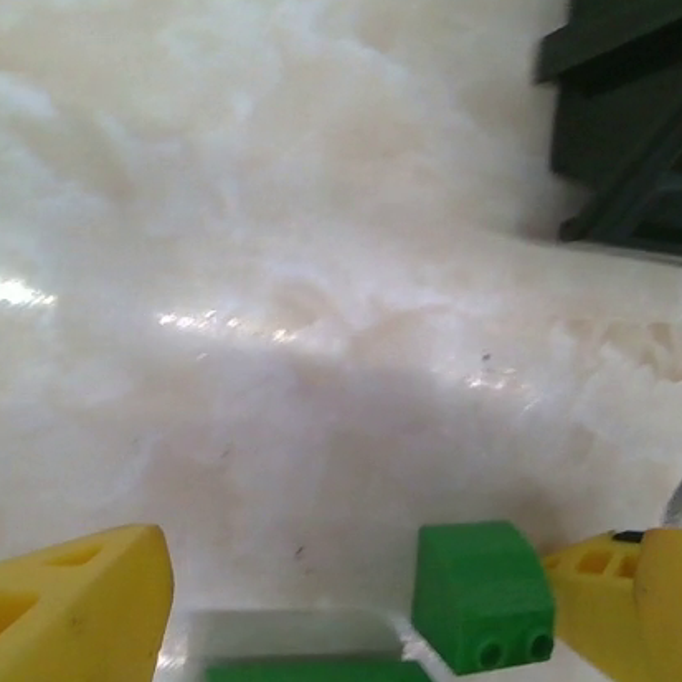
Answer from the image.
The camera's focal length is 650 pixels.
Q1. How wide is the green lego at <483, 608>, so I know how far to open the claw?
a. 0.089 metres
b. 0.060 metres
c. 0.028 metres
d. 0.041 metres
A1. d

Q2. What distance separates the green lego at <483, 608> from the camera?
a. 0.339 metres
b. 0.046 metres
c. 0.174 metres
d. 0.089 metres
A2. c

